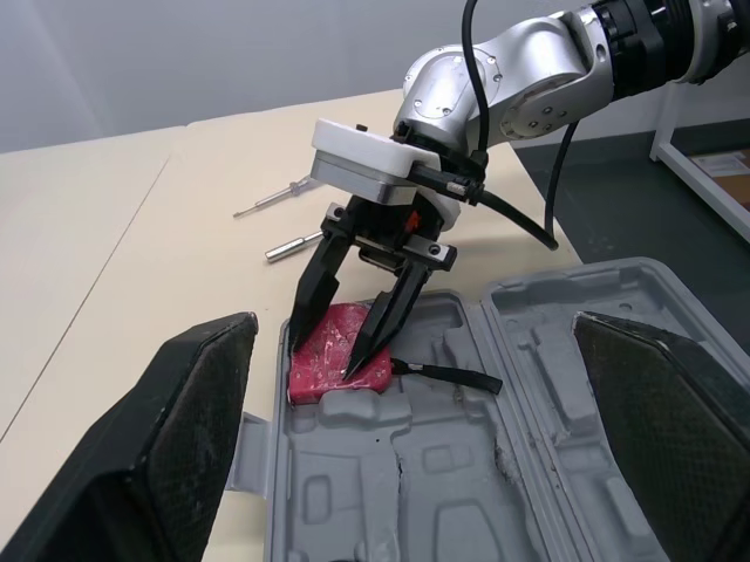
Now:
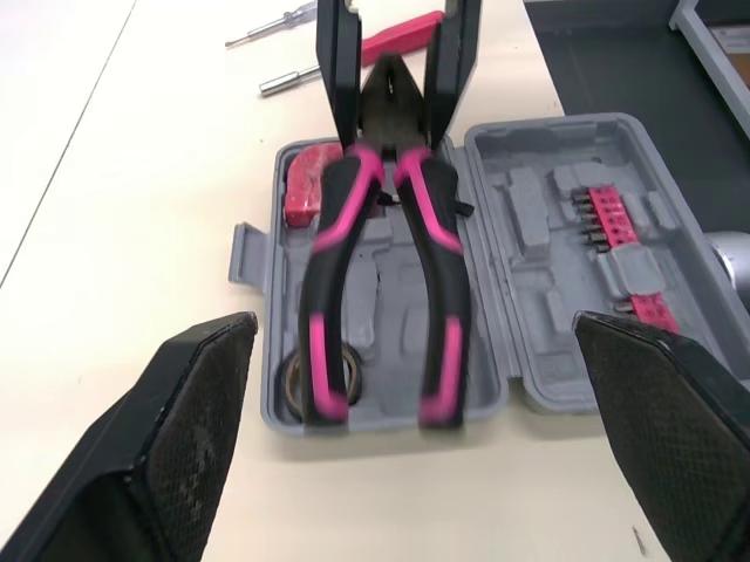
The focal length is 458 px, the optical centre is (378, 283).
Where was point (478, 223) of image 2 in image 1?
[510, 395]
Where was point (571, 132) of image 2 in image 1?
[593, 281]
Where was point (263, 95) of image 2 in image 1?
[268, 261]
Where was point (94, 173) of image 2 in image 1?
[91, 354]
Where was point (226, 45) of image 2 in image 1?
[235, 216]
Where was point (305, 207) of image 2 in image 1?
[311, 387]
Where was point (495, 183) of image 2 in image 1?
[519, 343]
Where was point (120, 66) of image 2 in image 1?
[132, 242]
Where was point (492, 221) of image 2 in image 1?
[525, 392]
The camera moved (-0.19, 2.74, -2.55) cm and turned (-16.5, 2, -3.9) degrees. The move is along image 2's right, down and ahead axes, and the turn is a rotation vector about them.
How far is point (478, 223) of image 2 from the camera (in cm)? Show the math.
Same point in image 1: (510, 395)
Lens distortion: small
Corrected for the turn = (510, 395) rotated by (16.5, -2, 3.9) degrees = (486, 268)
Disparity in y = 268 - 223 = 45 px
Pixels from centre = 268 - 283 = -15 px
Depth = (focal length * move down - pixels from centre * move ahead) / disparity = (458 * 2.74 - (-15) * (-2.55)) / 45 = (1254.92 - 38.25) / 45 = 1216.67 / 45 = 27.0 cm
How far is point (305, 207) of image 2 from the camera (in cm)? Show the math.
Same point in image 1: (311, 387)
Lens distortion: small
Corrected for the turn = (311, 387) rotated by (16.5, -2, 3.9) degrees = (294, 248)
Disparity in y = 248 - 207 = 41 px
Pixels from centre = 248 - 283 = -35 px
Depth = (focal length * move down - pixels from centre * move ahead) / disparity = (458 * 2.74 - (-35) * (-2.55)) / 41 = (1254.92 - 89.25) / 41 = 1165.67 / 41 = 28.4 cm
